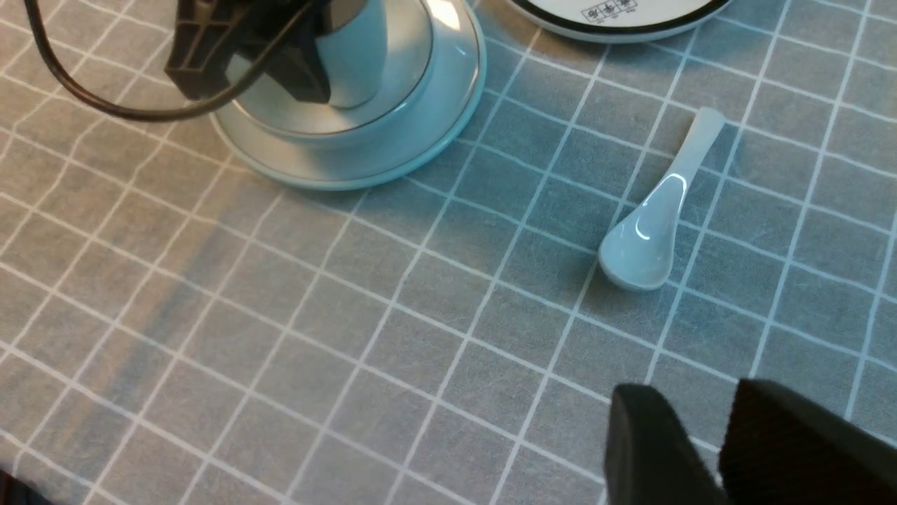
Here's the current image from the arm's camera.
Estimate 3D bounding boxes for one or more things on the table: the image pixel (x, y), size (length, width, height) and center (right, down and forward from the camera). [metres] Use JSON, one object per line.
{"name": "white ceramic spoon", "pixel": [638, 254], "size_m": [0.134, 0.037, 0.021], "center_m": [0.127, -0.034, 0.369]}

